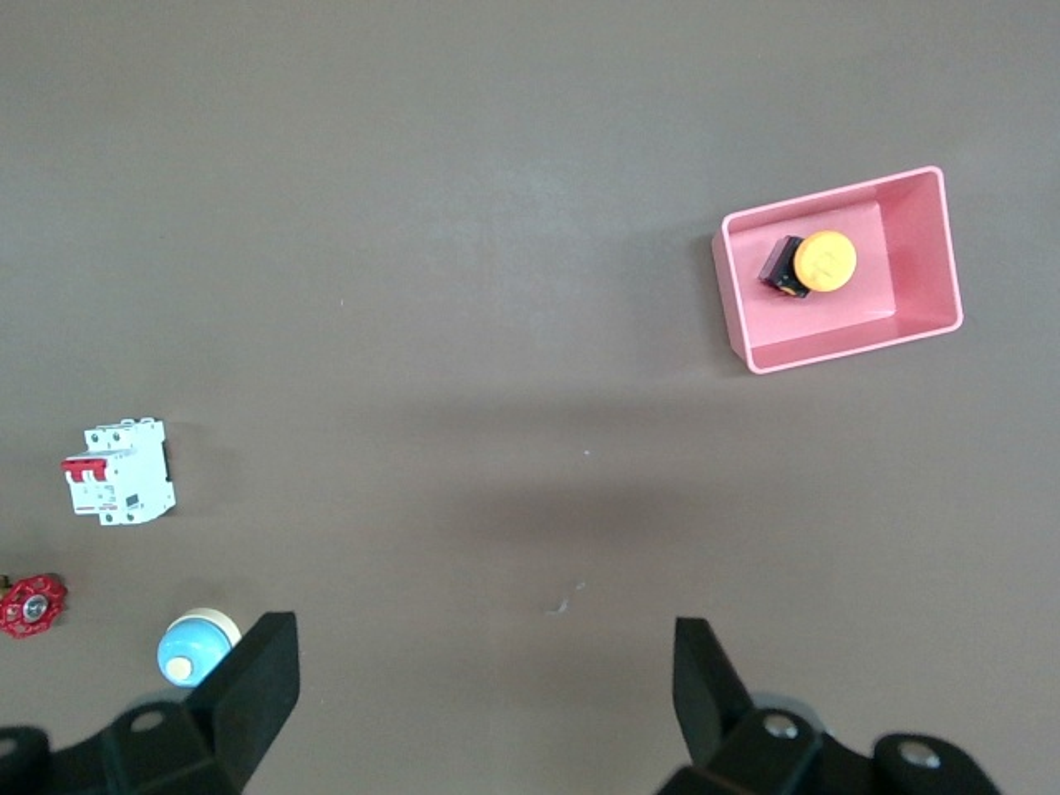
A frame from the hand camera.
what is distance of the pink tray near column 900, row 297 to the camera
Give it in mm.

Depth: 483 millimeters.

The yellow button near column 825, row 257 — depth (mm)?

About 411 millimeters from the camera.

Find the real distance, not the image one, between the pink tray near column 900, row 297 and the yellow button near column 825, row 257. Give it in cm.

Somewhere around 11.7 centimeters.

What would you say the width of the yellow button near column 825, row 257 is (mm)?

Close to 39 millimeters.

